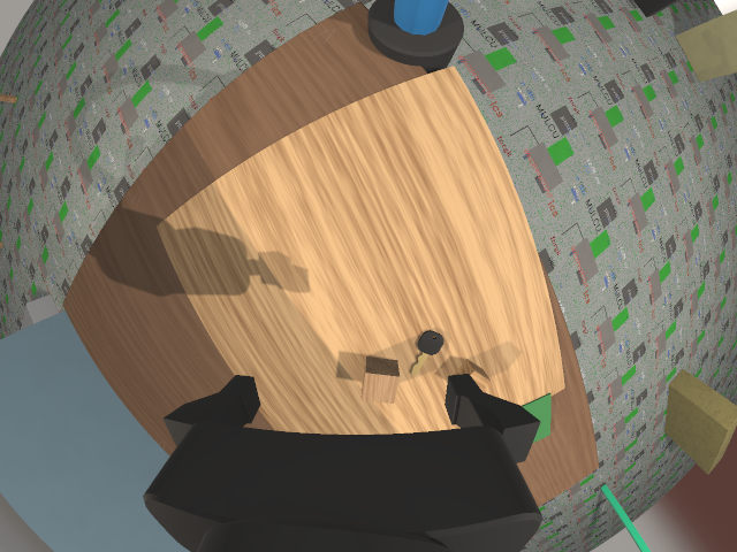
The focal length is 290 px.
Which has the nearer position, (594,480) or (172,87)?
(172,87)

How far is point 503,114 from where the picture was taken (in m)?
0.779

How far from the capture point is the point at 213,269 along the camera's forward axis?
0.261 meters

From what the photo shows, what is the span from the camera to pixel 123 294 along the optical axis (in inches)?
10.75

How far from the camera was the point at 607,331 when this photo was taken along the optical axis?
93.7cm

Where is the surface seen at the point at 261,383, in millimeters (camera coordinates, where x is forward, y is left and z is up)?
(287, 117, -118)

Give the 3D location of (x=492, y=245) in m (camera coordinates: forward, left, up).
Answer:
(0.250, -0.114, 0.028)

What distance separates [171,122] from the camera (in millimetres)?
797

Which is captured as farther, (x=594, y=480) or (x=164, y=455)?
(x=594, y=480)

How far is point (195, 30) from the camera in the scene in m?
0.706

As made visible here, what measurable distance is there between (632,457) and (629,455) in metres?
0.083

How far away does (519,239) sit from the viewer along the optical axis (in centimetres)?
24.8

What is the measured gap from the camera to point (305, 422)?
0.298 meters

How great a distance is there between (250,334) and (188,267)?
97 millimetres

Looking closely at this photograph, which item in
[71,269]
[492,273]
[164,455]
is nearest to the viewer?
[492,273]

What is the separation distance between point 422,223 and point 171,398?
1.257 ft

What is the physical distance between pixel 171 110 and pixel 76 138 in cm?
71.6
